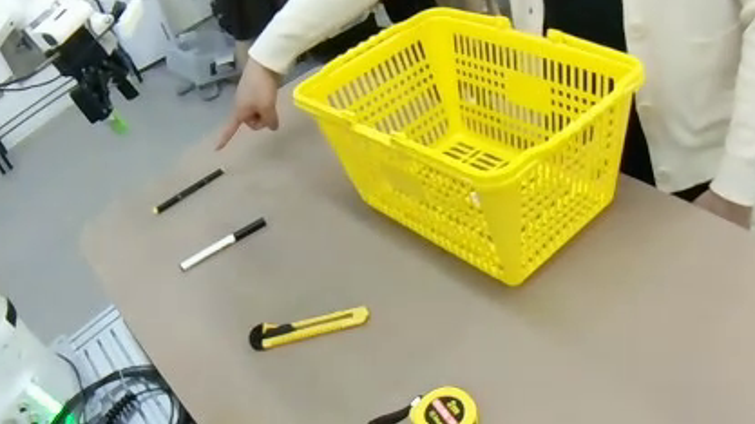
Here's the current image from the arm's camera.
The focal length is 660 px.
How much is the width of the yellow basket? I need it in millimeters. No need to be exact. 392mm
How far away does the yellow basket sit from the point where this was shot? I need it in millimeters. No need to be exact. 912mm
